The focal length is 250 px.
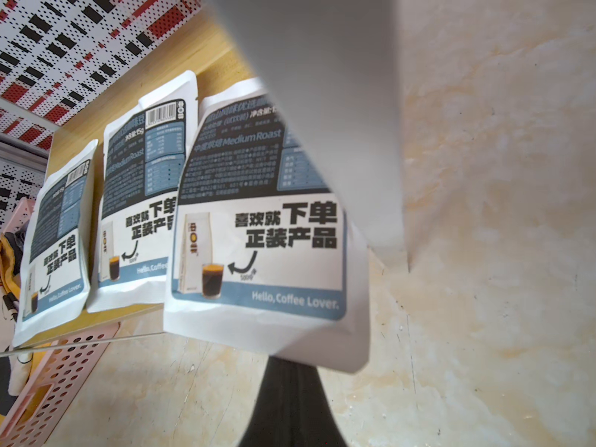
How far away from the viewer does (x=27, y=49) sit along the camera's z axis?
0.413 m

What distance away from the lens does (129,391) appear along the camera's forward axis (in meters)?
0.347

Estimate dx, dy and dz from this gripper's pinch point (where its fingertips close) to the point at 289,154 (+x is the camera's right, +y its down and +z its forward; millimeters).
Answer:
(0, -77, 12)

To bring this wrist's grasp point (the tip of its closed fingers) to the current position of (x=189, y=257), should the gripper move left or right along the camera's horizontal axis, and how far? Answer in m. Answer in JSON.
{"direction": "left", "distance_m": 0.048}

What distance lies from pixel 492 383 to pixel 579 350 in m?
0.059

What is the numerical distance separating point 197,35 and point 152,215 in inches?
5.38

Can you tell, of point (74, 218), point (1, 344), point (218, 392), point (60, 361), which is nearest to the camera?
point (74, 218)

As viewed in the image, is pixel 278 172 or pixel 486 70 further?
pixel 486 70

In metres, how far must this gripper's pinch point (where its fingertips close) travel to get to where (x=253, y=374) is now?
0.217

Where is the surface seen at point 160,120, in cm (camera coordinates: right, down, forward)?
(-8.6, -6.0, 15.2)

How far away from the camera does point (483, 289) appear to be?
21.5 cm

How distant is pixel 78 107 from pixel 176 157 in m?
0.614

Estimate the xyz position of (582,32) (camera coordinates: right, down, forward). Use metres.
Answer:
(0.251, -0.158, 0.230)

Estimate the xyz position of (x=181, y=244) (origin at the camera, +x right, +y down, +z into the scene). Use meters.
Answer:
(-0.057, 0.009, 0.119)

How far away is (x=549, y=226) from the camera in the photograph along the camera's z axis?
20.7 centimetres

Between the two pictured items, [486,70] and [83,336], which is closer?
[486,70]

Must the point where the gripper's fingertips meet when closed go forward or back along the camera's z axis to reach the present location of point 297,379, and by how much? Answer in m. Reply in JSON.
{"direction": "back", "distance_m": 0.018}

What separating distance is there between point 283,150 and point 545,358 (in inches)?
9.31

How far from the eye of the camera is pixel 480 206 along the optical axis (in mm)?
229

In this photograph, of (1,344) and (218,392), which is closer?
(218,392)

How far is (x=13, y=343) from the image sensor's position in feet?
0.576

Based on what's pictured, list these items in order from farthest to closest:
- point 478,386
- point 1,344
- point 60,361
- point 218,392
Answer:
point 1,344 > point 60,361 > point 218,392 > point 478,386

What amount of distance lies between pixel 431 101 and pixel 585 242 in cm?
17.0

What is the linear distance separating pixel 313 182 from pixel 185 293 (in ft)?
0.244

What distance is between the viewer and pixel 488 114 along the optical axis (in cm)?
24.4

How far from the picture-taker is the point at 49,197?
204 millimetres

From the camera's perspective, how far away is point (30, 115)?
1.750ft
